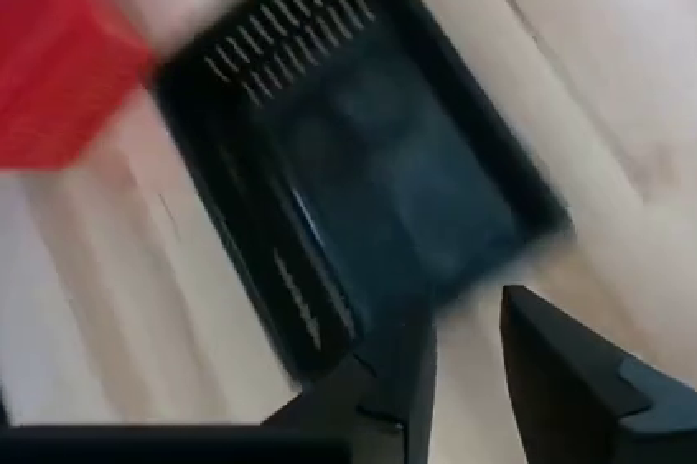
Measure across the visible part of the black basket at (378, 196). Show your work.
True size ≈ 15.1 cm
Edges: (234, 9), (437, 306)
Size in pixels = √((437 − 234)² + (306 − 9)²) = 360 px
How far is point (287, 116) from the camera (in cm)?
26.4
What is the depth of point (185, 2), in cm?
32.0
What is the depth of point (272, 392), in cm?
26.2
